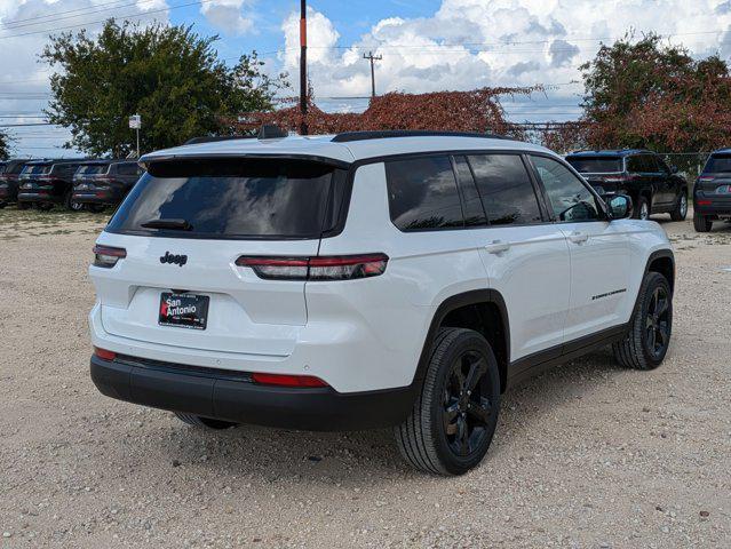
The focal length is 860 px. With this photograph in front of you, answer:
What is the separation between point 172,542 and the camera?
12.1 ft

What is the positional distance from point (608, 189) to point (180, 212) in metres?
13.8

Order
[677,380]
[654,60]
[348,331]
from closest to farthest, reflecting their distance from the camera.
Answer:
[348,331], [677,380], [654,60]

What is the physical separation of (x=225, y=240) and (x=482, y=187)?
1584 millimetres

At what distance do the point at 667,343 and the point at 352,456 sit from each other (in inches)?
122

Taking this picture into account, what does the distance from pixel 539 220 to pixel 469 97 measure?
72.0ft

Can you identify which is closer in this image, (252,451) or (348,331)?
(348,331)

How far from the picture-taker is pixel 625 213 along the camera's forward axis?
19.8ft

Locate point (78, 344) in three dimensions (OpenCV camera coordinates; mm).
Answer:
(-2526, 619, 7551)

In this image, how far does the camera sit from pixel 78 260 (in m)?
14.1

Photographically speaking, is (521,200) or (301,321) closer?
(301,321)

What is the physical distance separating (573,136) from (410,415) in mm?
26265

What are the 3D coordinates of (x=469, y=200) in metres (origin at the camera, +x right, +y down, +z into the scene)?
(0.56, -0.40, 4.61)

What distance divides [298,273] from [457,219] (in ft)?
3.60

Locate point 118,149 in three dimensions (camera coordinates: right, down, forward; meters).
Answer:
(-10.96, -5.55, 38.06)

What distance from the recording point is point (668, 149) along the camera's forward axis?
2888 cm

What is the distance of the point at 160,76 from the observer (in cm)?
3628

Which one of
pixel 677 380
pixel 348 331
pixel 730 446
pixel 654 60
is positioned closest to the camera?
pixel 348 331

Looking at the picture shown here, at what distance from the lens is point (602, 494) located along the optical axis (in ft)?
13.5

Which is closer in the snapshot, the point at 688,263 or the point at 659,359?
the point at 659,359

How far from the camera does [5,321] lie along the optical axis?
28.5 ft

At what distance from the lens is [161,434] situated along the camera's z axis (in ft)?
17.0

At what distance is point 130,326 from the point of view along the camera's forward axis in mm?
4242
